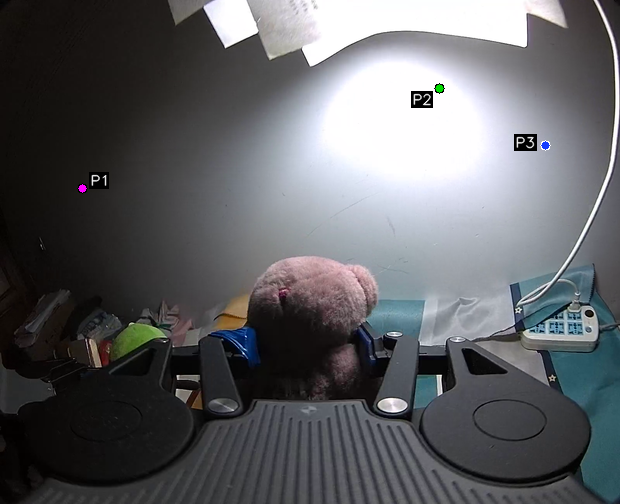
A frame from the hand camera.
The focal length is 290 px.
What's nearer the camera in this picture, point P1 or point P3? point P3
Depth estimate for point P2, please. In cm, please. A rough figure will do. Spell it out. thirty-nine centimetres
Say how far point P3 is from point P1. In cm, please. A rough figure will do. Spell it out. one hundred twenty-eight centimetres
